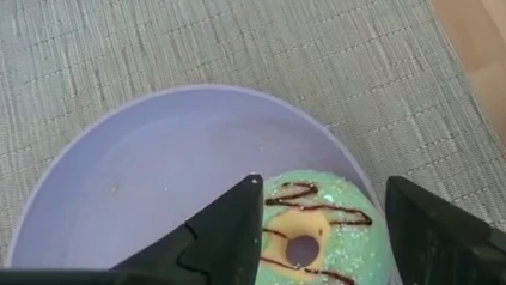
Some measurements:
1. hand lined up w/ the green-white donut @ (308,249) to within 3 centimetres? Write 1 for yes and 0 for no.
0
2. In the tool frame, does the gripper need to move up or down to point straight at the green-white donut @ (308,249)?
down
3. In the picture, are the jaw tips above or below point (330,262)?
above
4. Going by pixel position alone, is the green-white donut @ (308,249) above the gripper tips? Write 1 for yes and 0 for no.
0
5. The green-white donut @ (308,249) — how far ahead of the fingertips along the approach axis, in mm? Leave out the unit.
65
